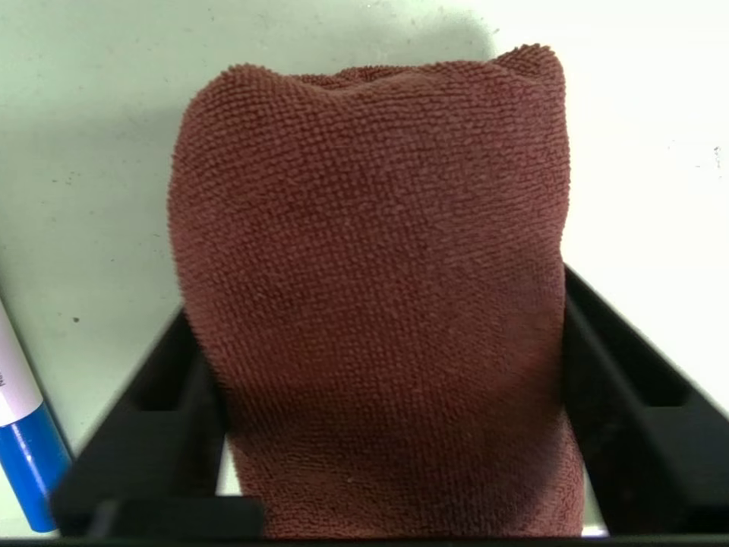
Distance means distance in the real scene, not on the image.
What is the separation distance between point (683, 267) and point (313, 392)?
0.400 ft

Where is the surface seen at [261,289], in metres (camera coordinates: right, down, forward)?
(-0.017, 0.003, 0.081)

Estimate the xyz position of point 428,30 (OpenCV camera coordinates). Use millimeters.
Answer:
(16, -60, 121)

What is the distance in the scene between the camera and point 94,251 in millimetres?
131

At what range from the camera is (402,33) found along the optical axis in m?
0.120

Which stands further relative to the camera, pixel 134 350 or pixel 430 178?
pixel 134 350

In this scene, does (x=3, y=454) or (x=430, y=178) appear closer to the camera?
(x=430, y=178)

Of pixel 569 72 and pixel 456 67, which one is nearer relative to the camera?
pixel 456 67

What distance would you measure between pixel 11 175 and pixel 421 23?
0.111 meters

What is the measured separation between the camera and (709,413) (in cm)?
7.7

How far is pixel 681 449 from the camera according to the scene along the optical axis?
70 mm

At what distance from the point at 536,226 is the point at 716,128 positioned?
0.081m

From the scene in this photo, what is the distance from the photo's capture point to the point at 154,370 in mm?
83

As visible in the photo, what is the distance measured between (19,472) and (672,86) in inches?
8.17

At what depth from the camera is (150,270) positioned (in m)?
0.134

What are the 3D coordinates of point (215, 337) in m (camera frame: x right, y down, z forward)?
(-0.026, 0.011, 0.083)

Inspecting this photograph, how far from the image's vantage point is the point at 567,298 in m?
0.103

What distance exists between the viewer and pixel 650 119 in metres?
0.132

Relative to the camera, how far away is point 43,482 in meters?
0.137

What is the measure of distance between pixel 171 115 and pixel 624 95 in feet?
0.384

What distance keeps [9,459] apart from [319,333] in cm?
11.4
